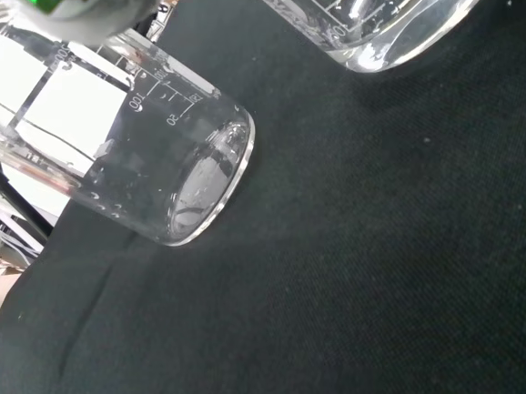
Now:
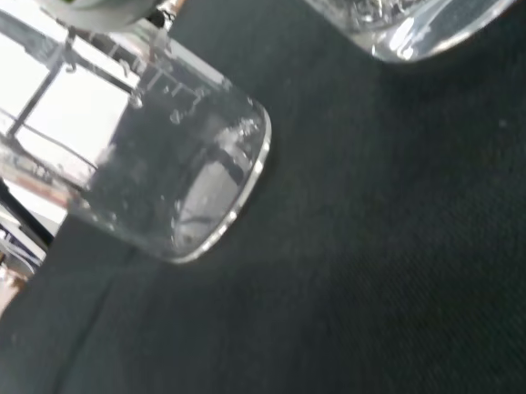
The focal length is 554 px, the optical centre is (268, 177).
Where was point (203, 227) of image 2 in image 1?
[195, 215]
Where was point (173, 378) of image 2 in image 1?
[169, 340]
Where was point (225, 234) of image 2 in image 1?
[214, 221]
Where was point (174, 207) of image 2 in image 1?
[170, 198]
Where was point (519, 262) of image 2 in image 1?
[424, 240]
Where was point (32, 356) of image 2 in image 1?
[37, 332]
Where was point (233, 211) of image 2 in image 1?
[221, 202]
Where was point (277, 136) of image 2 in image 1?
[259, 138]
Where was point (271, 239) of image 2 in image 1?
[252, 225]
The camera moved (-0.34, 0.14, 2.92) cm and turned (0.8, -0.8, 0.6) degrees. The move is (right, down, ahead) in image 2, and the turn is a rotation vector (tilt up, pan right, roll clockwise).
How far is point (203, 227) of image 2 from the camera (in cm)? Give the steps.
In image 1: (195, 215)
Lens distortion: small
With the camera's turn undone = (195, 215) rotated by (-0.8, 0.8, -0.6) degrees = (203, 223)
Shift in y = 223 - 227 = -4 px, too small to triangulate
Estimated depth ~ 17.5 cm
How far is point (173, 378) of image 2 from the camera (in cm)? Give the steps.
In image 1: (169, 340)
Lens distortion: small
With the camera's turn undone = (169, 340) rotated by (-0.8, 0.8, -0.6) degrees = (178, 349)
Shift in y = 349 - 378 = -29 px
Pixels from centre = 349 - 177 = 172 px
Depth = (focal length * move down - pixels from centre * move ahead) / shift = (554 * 0.14 - 172 * 2.92) / (-29) = (77.56 - 502.24) / (-29) = -424.68 / (-29) = 14.6 cm
